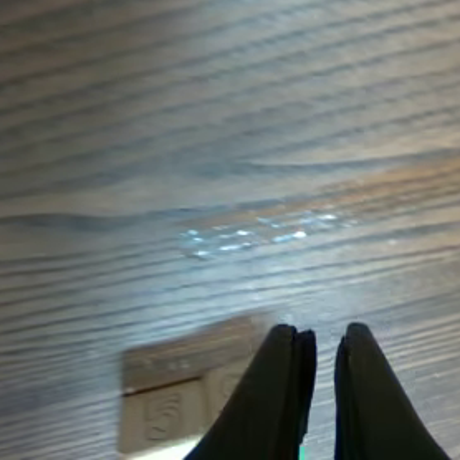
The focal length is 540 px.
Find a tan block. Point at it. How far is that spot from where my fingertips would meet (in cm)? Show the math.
Where the fingertips would meet: pixel (300, 354), depth ≈ 9.5 cm
Tan block: pixel (162, 412), depth ≈ 19.2 cm
Ahead = object depth - fingertip depth = 19.2 - 9.5 = 9.7 cm
Right of the fingertips ≈ -5.0 cm
Down from the fingertips ≈ 5.6 cm
Total distance = sqrt(ahead^2 + right^2 + down^2) = sqrt(9.7^2 + (-5.0)^2 + 5.6^2) = 12.3 cm
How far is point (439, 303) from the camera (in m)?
0.222
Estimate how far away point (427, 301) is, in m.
0.220
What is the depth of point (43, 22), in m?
0.147
